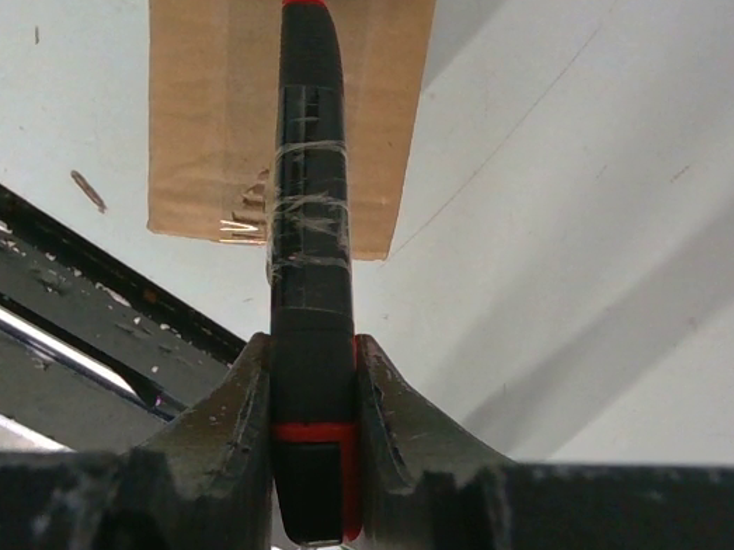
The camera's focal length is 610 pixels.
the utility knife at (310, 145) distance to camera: 14.1 centimetres.
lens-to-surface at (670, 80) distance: 37.7 centimetres.
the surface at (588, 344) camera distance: 46.1 centimetres.
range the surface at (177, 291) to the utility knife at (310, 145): 25.7 centimetres.
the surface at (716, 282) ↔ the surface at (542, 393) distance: 14.8 centimetres.
